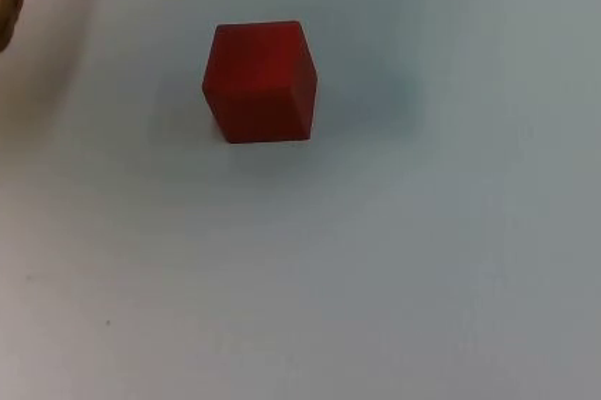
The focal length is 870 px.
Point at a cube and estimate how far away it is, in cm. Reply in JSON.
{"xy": [259, 81], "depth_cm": 46.4}
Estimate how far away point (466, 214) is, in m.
0.457
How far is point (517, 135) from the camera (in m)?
0.486
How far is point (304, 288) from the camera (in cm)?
44.1
